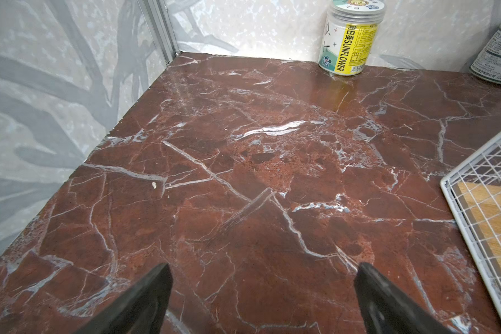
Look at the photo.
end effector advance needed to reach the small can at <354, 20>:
0.266 m
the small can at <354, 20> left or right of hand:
Right
